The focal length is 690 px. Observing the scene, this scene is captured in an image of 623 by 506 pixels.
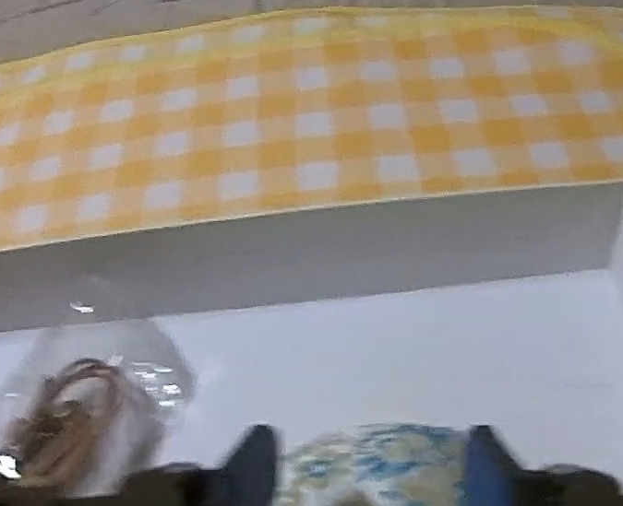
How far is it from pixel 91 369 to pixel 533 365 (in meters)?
0.174

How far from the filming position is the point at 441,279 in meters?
0.280

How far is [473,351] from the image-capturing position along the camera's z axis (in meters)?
0.260

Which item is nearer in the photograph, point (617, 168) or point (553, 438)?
point (553, 438)

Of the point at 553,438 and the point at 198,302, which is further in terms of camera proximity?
the point at 198,302

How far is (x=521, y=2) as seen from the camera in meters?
0.423

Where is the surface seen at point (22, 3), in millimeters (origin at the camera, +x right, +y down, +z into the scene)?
(-257, -218, 537)

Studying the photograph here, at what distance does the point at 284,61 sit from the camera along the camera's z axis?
399mm

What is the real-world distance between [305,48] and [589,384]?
0.263 m

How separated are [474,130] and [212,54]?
17.4 cm

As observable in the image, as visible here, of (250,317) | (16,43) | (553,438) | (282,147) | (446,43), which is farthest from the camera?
(16,43)

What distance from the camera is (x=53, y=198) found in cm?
35.7

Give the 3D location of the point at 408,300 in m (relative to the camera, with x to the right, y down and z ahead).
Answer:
(0.040, 0.019, 0.280)

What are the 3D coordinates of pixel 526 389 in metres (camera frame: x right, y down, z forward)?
(0.080, 0.051, 0.246)

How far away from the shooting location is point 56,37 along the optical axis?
0.479 meters

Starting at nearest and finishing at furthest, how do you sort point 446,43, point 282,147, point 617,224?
point 617,224
point 282,147
point 446,43

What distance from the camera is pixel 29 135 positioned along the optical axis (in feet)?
1.307

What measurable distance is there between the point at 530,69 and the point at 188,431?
0.888 ft

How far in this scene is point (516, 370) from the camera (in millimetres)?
252

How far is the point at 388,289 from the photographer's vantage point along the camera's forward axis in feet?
0.928

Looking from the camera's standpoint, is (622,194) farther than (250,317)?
No

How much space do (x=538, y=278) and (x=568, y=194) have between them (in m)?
0.041

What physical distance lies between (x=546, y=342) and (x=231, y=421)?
0.127 metres
